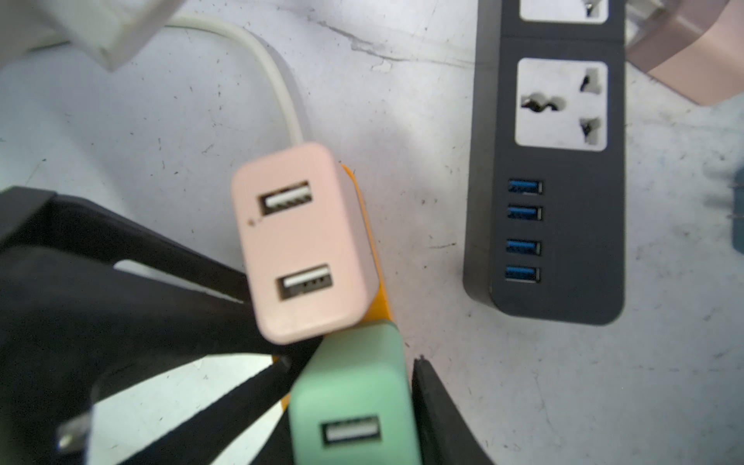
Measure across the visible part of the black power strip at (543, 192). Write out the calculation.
Real size ≈ 11.0 cm
Opposite edges: (543, 319), (545, 22)
Size in the image = sqrt((545 - 543)^2 + (319 - 22)^2) = 297 px
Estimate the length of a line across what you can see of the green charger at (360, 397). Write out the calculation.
Real size ≈ 2.6 cm
Opposite edges: (288, 408), (410, 391)
Size in the image = sqrt((410 - 288)^2 + (408 - 391)^2) = 123 px
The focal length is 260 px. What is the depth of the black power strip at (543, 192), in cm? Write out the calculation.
Distance = focal length * real size / size in the image = 260 * 11.0 / 297 = 9.6 cm
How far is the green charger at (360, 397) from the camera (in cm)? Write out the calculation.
Distance = focal length * real size / size in the image = 260 * 2.6 / 123 = 5.5 cm
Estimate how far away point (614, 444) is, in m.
0.118
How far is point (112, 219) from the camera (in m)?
0.084
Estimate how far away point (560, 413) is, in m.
0.121
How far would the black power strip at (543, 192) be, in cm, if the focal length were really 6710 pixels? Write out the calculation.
Distance = focal length * real size / size in the image = 6710 * 11.0 / 297 = 248.5 cm
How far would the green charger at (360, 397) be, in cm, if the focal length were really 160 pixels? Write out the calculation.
Distance = focal length * real size / size in the image = 160 * 2.6 / 123 = 3.4 cm
